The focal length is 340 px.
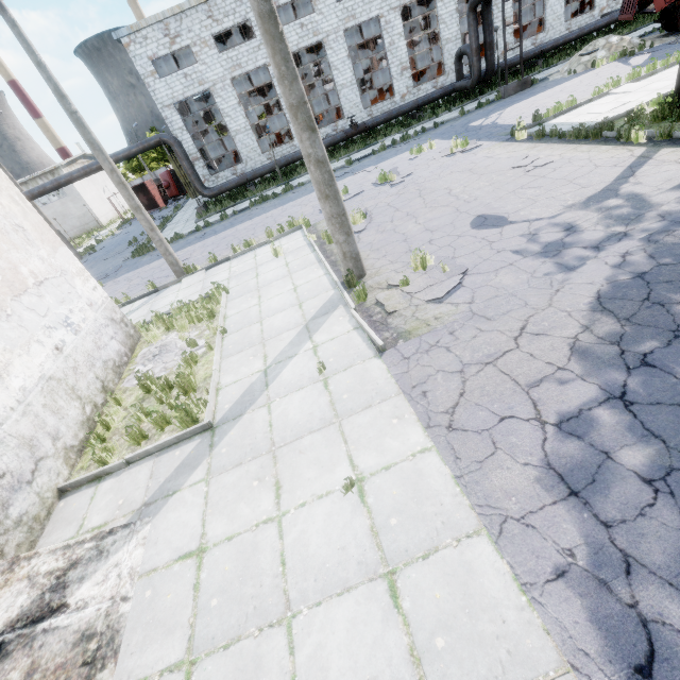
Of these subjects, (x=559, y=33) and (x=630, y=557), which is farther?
(x=559, y=33)

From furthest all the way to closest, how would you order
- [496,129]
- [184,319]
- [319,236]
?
1. [496,129]
2. [319,236]
3. [184,319]

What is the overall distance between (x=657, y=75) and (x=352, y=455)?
18.8 metres

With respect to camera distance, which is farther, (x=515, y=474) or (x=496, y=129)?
(x=496, y=129)

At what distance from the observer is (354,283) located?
7.69m

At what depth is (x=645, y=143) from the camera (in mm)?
8578

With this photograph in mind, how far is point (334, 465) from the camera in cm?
425

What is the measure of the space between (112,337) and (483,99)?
26276 millimetres

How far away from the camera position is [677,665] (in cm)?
220

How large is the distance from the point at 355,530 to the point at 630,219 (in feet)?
23.6

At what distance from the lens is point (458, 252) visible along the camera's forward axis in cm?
747

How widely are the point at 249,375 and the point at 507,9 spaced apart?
36.4 metres

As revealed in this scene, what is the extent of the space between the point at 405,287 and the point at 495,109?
17.7m

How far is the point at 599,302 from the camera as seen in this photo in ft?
16.1

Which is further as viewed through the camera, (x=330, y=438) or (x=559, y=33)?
(x=559, y=33)

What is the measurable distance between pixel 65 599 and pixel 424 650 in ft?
13.2

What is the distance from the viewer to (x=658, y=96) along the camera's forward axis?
10227mm

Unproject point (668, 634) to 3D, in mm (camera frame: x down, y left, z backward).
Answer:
(2000, -2231, -2307)

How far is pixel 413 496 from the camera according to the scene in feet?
11.9

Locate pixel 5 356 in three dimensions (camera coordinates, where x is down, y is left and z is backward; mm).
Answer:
(275, 5574, -5672)

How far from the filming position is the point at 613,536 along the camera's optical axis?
2.81m

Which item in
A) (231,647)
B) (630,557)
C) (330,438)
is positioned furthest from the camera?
(330,438)

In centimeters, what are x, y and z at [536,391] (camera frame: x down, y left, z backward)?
(62, -237, -411)
